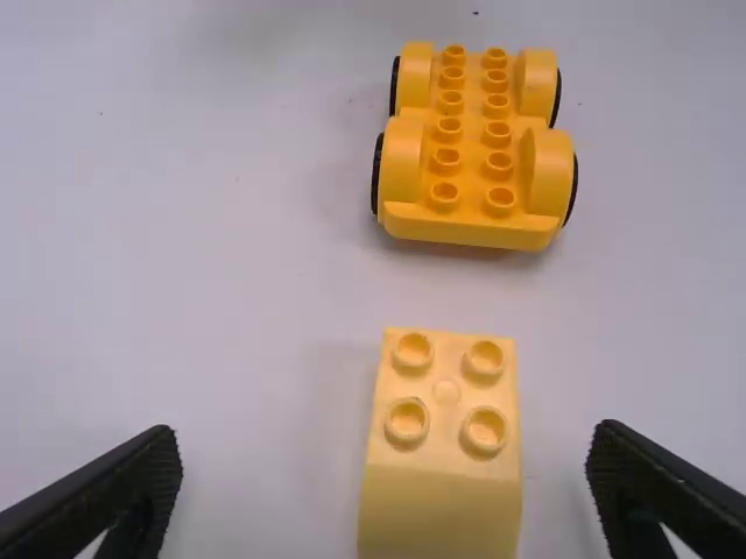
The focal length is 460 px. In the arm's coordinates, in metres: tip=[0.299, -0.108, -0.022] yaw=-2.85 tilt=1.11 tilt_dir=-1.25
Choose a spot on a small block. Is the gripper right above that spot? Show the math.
Small block: pixel (444, 465)
Spot straight below the gripper: (385, 448)
Error right in the image ≈ 0.011 m
Error up in the image ≈ -0.003 m
Image right, in the arm's axes = (cos(yaw), sin(yaw)) = (cos(-2.85), sin(-2.85)) = (-0.958, -0.287)
Image up, in the arm's axes = (-sin(yaw), cos(yaw)) = (0.287, -0.958)
Move = error right × image right + error up × image up = 0.011 × (-0.958, -0.287) + (-0.003) × (0.287, -0.958) = (-0.011, 0.000) m
New position = tip + move = (0.299, -0.108) + (-0.011, 0.000) = (0.288, -0.108) m
Distance to move = √((-0.011)² + 0.000²) = 0.011 m
Lined up (within 0.02 m)? 0.011 < 0.02, so yes
